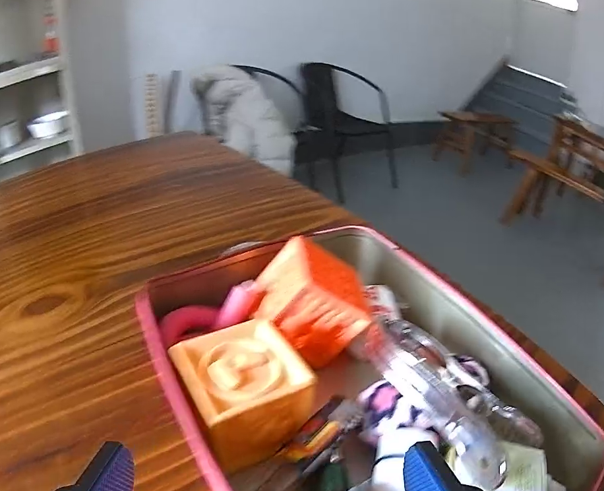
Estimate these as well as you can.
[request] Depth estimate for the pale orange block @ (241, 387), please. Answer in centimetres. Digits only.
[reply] 17.8
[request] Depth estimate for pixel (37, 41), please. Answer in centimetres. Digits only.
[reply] 133.2
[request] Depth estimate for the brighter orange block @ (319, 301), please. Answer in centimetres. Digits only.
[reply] 22.6
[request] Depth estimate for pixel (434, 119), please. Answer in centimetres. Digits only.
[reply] 336.8
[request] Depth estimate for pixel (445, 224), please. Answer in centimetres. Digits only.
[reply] 215.9
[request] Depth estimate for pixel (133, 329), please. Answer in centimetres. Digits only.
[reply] 28.1
